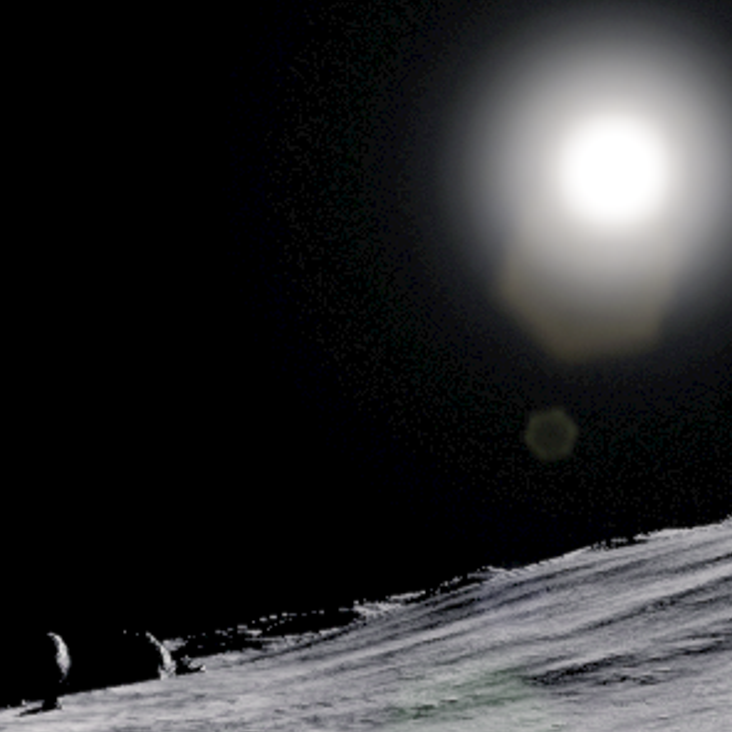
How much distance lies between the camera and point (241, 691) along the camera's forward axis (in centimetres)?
6176

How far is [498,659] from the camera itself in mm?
37646

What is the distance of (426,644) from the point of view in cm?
6316

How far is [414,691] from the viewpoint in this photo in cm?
3428

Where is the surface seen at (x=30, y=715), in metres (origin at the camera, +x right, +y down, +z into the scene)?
(-27.02, 29.65, 68.45)

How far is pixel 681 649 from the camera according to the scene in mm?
27011

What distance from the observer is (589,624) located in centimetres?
4093

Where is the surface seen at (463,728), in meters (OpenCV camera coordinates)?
(3.05, 11.64, 23.57)

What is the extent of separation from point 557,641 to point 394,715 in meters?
12.5

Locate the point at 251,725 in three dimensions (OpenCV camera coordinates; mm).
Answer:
(-5286, 17126, 36662)

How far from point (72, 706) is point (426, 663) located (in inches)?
1729

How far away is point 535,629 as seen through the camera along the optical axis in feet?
156

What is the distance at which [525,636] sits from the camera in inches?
1762

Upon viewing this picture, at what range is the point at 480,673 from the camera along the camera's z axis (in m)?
33.8
